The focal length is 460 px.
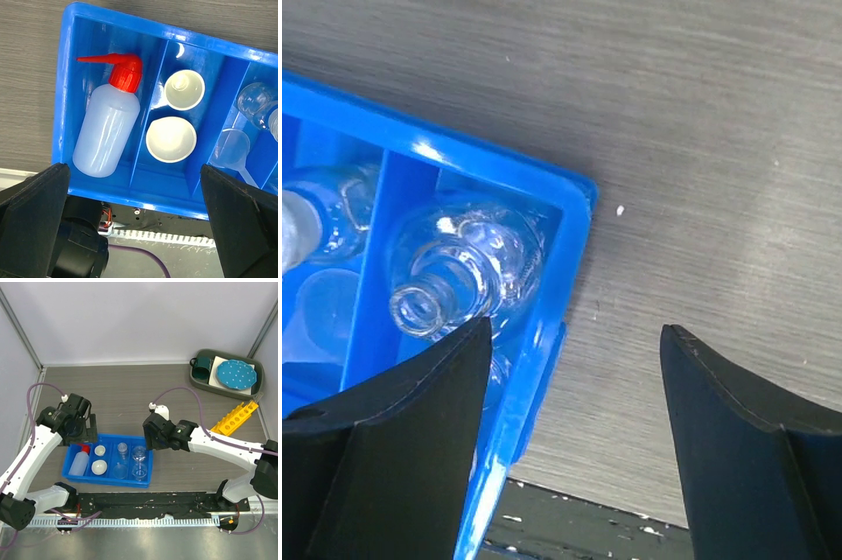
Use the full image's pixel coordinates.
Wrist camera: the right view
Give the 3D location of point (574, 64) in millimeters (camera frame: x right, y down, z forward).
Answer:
(6, -108, 227)

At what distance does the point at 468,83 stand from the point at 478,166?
0.325 ft

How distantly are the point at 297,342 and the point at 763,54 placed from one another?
31.4 cm

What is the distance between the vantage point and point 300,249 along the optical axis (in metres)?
0.181

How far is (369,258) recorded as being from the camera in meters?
0.210

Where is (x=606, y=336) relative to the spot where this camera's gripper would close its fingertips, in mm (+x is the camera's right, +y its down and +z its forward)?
(22, 15, 116)

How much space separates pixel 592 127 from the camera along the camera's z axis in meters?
0.234

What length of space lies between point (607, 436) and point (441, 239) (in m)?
0.164

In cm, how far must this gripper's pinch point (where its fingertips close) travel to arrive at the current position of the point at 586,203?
4.7

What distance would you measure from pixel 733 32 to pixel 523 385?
18.9 centimetres

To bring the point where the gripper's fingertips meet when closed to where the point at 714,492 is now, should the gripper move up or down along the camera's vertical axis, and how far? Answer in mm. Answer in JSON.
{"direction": "down", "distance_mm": 24}

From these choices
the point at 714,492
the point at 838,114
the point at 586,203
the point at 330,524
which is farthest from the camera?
the point at 838,114

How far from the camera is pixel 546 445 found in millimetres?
293

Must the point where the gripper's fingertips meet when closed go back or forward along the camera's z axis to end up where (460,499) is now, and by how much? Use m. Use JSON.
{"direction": "back", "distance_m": 0.034}

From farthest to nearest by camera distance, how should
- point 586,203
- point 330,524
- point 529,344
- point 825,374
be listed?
point 825,374, point 529,344, point 586,203, point 330,524

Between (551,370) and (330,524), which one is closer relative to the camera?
(330,524)

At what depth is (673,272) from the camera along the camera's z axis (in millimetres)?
247

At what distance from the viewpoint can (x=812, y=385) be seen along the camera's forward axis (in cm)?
25.2

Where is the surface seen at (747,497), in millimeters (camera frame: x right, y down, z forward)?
(29, 34, 70)

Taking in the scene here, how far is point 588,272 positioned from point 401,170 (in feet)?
0.357

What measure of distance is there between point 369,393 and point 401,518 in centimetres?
2.3

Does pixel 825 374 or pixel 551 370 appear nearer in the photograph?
pixel 551 370

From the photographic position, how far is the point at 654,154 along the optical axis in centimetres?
23.2

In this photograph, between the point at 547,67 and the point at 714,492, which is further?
the point at 547,67

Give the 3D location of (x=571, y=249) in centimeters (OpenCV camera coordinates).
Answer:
(0.3, -1.1, 16.8)

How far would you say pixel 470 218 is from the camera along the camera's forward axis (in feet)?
0.668

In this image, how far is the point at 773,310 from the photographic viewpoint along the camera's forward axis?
0.800ft
